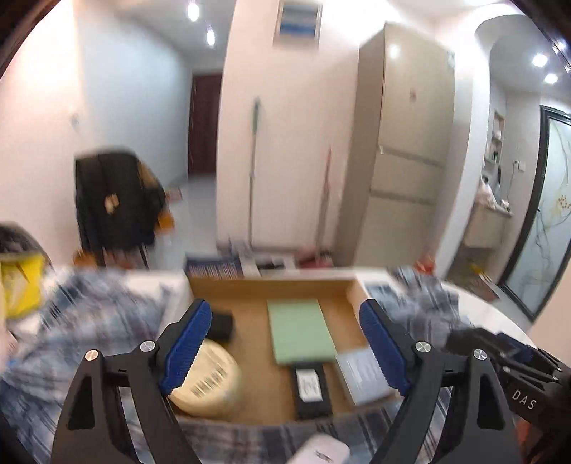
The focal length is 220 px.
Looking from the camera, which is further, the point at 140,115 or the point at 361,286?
the point at 140,115

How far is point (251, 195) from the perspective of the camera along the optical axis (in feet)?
5.126

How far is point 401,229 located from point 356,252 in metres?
0.326

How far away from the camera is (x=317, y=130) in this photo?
1.400m

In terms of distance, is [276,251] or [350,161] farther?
[276,251]

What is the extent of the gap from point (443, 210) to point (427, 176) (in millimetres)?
477

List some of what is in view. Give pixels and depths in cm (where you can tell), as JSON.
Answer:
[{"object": "white remote", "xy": [321, 453]}, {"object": "round yellow tin", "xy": [207, 379], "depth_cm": 13.8}, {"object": "white label", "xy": [310, 388], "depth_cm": 16.6}, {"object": "cardboard box", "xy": [271, 286], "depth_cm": 28.6}, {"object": "grey booklet", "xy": [360, 376], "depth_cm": 17.7}, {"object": "small black cube", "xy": [221, 325], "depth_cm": 21.0}]

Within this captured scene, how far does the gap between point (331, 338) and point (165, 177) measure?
3.493m

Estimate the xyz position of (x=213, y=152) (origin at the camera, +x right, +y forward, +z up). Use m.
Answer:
(-1.340, 3.782, 1.492)

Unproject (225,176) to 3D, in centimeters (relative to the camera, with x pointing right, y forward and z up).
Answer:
(-42.6, 150.1, 40.0)

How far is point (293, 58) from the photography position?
117.2 centimetres

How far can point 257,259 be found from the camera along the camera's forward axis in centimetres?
168.1

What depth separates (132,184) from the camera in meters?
1.035

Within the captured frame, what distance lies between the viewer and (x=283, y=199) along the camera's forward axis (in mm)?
1588

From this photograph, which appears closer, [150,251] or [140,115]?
[150,251]

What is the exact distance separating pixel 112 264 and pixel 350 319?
1814 mm

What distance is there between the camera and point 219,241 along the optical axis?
1.718 metres

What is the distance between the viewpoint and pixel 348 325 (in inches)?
10.29
